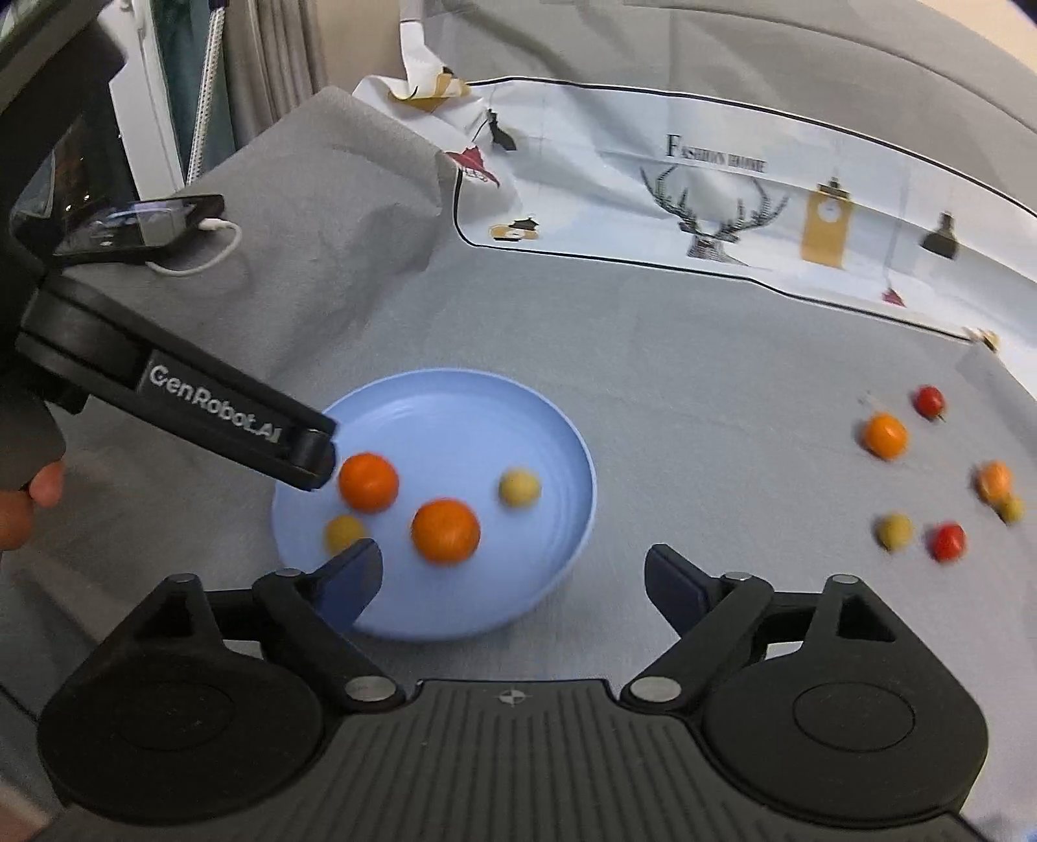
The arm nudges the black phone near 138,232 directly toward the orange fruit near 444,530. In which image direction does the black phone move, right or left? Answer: Right.
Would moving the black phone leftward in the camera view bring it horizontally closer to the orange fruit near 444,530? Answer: No.
